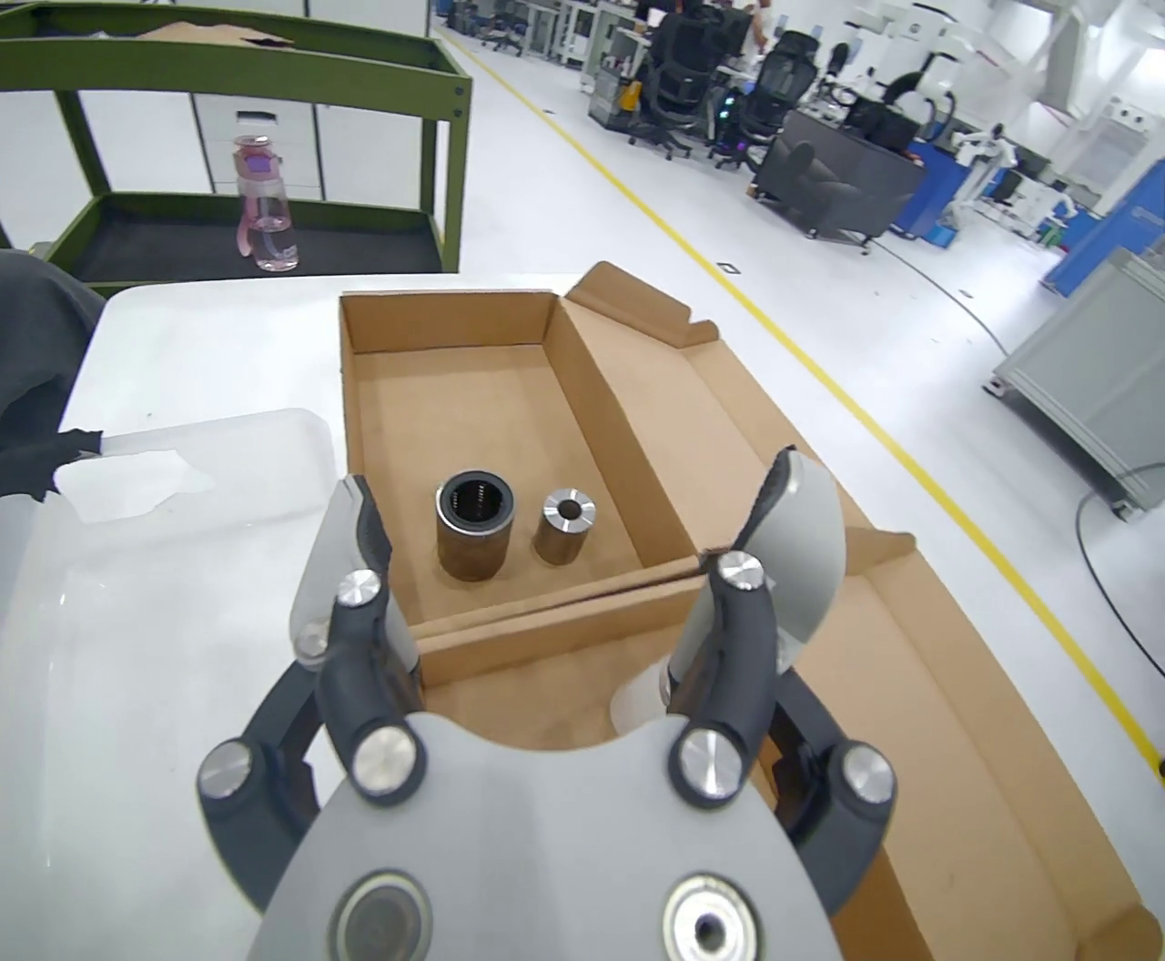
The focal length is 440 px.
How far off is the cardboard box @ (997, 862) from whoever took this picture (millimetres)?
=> About 246 millimetres from the camera.
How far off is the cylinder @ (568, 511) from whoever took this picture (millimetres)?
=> About 332 millimetres from the camera.
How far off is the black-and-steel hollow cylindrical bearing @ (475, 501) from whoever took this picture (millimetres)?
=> About 303 millimetres from the camera.
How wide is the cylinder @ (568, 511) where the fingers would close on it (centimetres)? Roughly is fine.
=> About 4 centimetres, judging by the image.
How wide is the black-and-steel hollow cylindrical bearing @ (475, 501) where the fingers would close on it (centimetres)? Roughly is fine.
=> It measures about 5 centimetres.
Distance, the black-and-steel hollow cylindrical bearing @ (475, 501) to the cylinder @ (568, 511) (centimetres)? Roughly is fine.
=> About 7 centimetres apart.
